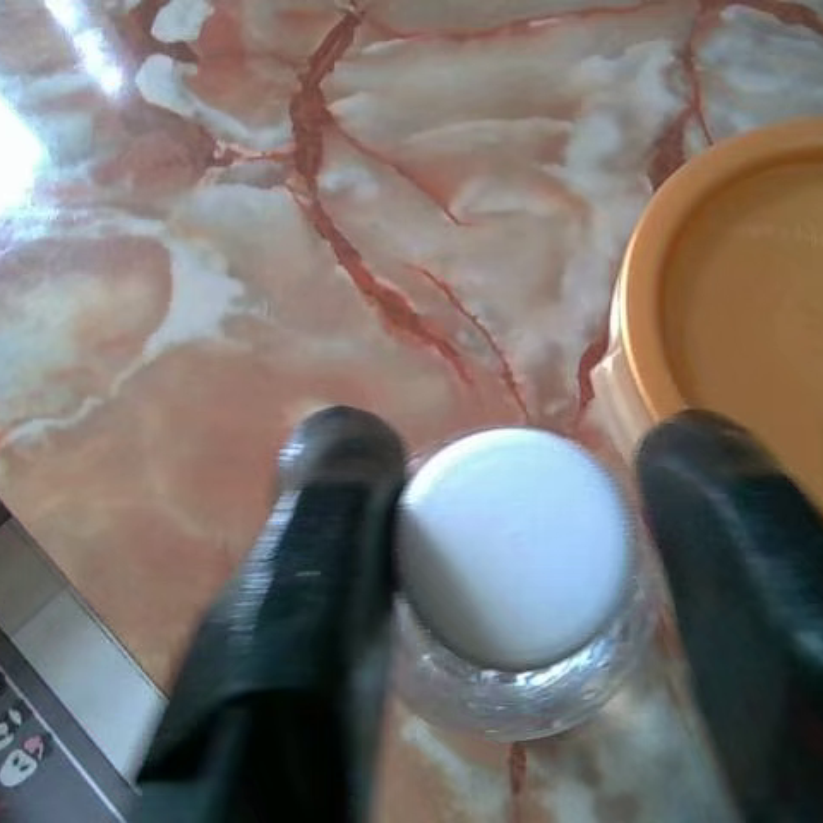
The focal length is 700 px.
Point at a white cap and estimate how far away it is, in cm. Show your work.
Location: (515, 523)
Endpoints: (514, 429), (514, 669)
Size in pixels = 669 − 429 = 240 px
True size ≈ 2.7 cm
Depth = focal length × true size / size in pixels = 700 × 2.7 / 240 = 7.9 cm
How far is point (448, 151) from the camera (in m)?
0.271
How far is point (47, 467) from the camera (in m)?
0.225
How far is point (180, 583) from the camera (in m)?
0.210
